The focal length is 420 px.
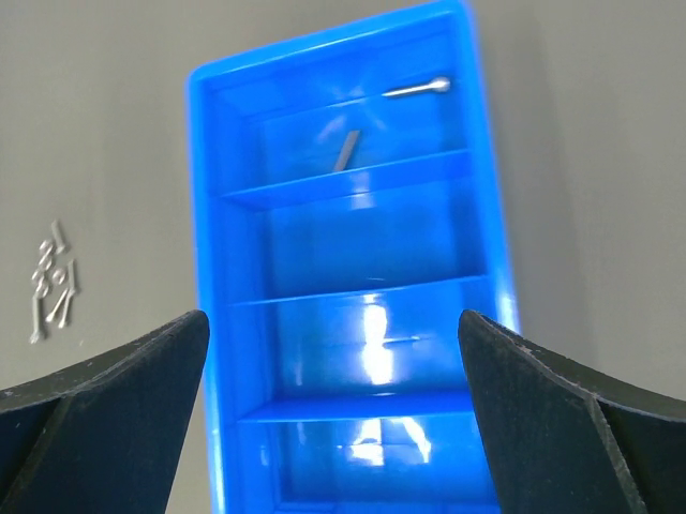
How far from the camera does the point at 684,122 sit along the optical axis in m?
0.291

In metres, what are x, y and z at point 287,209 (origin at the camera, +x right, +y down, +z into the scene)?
(-0.047, -0.044, 0.361)

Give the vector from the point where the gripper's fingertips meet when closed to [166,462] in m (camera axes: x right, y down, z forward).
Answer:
(-0.044, 0.034, -0.037)

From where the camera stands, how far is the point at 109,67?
0.430m

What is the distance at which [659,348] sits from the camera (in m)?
0.284

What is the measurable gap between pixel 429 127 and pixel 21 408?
1.061ft

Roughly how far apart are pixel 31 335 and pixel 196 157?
29.5cm

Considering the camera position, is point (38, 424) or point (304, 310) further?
point (304, 310)

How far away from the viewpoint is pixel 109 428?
0.084 metres

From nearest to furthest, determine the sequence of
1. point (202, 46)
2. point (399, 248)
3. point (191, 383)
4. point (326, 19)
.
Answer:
point (191, 383)
point (399, 248)
point (326, 19)
point (202, 46)

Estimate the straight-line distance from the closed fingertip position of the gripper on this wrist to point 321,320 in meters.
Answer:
0.198

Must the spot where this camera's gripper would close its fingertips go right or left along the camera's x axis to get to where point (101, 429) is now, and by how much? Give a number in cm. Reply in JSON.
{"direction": "left", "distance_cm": 4.4}

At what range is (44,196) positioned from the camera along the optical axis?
44.0 cm

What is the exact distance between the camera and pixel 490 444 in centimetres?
11.9

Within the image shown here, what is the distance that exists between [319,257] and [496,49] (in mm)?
217

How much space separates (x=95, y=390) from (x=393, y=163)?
0.777ft

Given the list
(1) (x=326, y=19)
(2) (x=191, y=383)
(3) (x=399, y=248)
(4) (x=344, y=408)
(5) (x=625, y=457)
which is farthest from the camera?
(1) (x=326, y=19)

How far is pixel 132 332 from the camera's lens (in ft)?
1.303

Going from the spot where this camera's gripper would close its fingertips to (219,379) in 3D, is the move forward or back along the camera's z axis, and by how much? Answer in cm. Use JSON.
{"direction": "forward", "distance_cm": 13.1}

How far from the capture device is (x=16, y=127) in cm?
45.8

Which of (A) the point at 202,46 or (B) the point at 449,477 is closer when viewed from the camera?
(B) the point at 449,477

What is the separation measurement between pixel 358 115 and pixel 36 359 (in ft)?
1.320

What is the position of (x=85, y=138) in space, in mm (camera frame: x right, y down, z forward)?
(-268, -127, 432)

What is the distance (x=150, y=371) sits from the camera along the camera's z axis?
10.2 centimetres

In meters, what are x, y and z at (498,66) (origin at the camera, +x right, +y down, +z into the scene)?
(0.122, -0.152, 0.327)

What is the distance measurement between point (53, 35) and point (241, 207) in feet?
1.084

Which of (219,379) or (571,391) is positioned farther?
(219,379)
